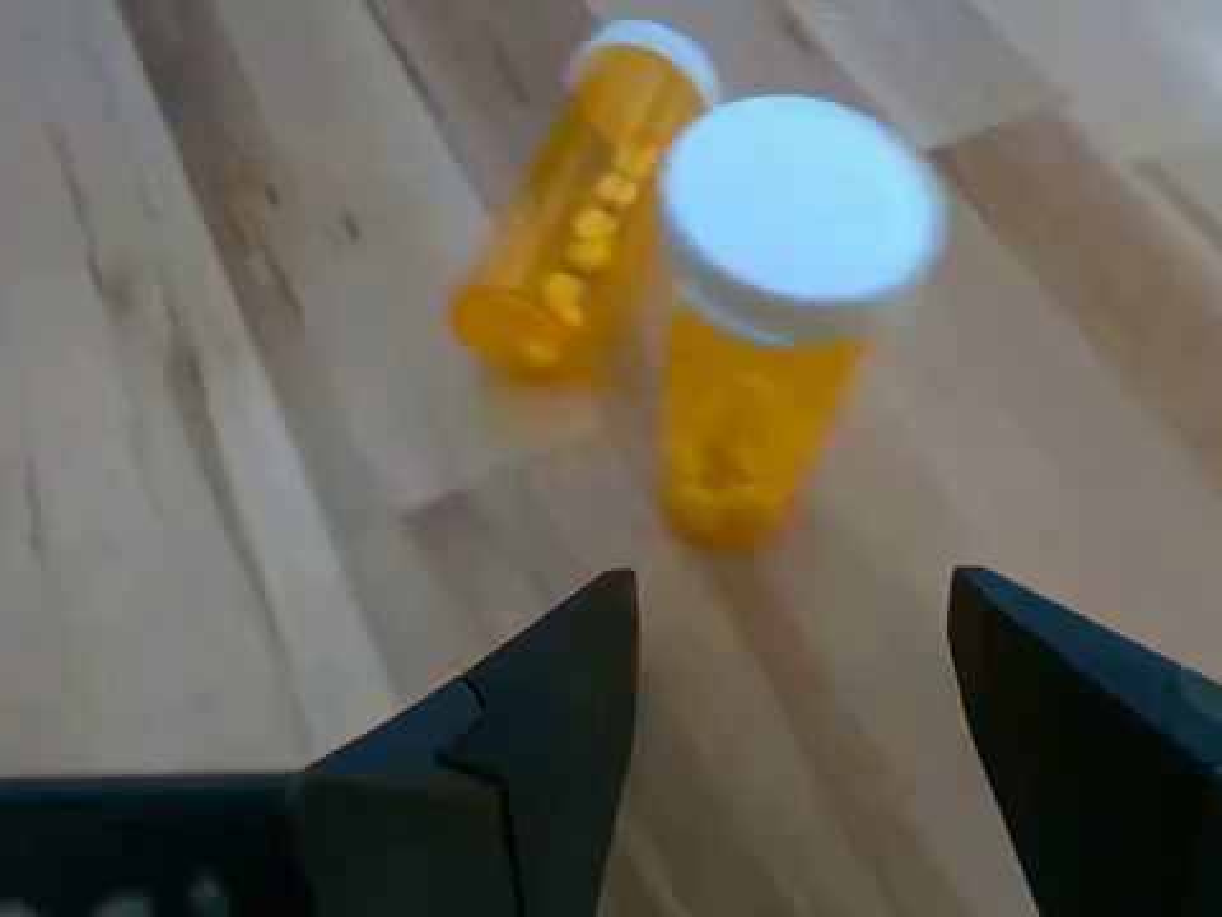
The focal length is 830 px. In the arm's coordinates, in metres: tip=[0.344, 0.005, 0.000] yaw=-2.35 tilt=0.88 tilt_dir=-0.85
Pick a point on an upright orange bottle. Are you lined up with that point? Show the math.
Upright orange bottle: pixel (765, 322)
Where the gripper would land if it went straight down: (794, 634)
Gap right in the image ~ -0.011 m
Gap up in the image ~ 0.011 m
Image right, in the arm's axes = (cos(yaw), sin(yaw)) = (cos(-2.35), sin(-2.35)) = (-0.703, -0.711)
Image up, in the arm's axes = (-sin(yaw), cos(yaw)) = (0.711, -0.703)
Move = gap right * image right + gap up * image up = -0.011 * (-0.703, -0.711) + 0.011 * (0.711, -0.703) = (0.016, 0.000) m
New position = tip + move = (0.344, 0.005) + (0.016, 0.000) = (0.360, 0.005) m
Length of the move = sqrt(0.016**2 + 0.000**2) = 0.016 m
Lined up (within 0.02 m)? 0.016 < 0.02, so yes
